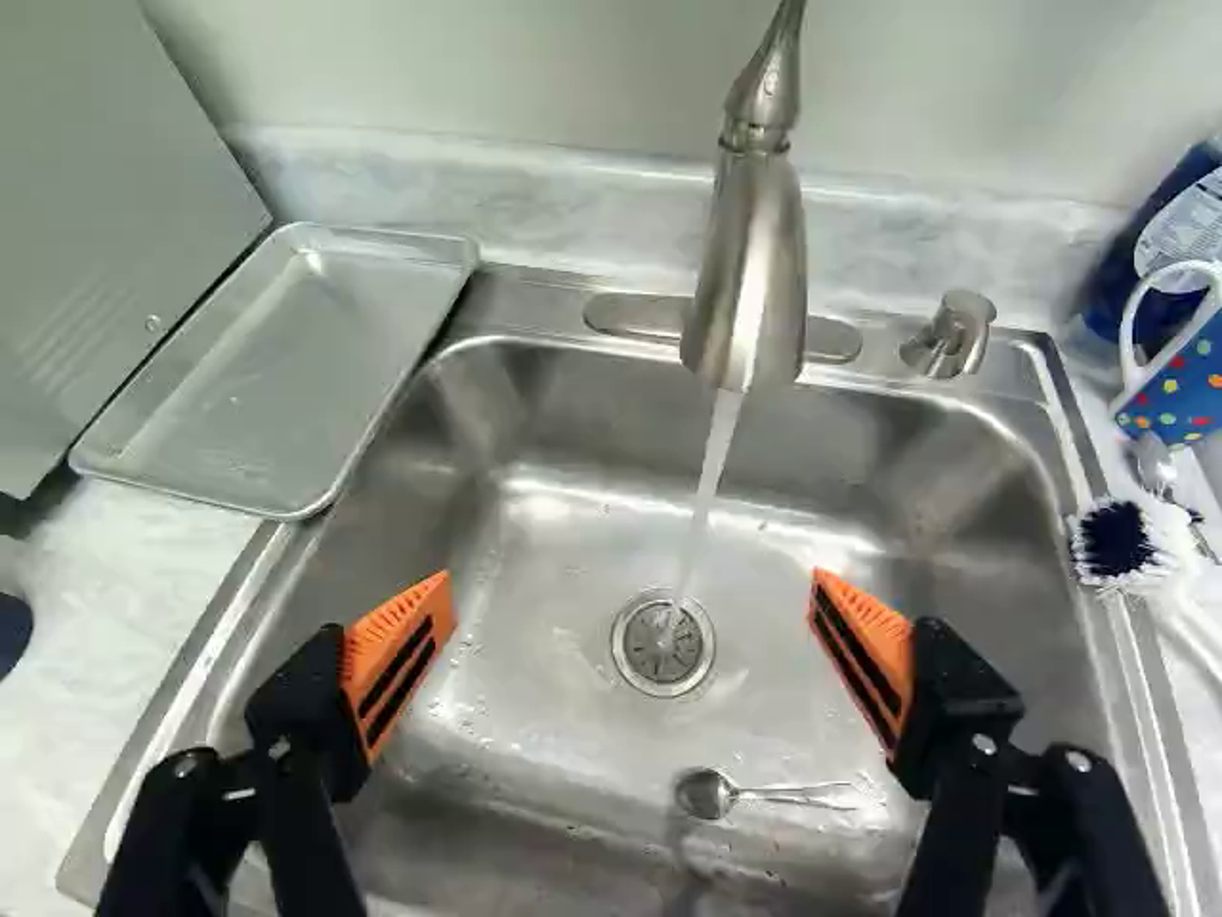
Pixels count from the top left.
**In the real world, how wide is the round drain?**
~11.1 centimeters.

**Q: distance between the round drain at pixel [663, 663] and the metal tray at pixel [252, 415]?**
~45.3 centimeters.

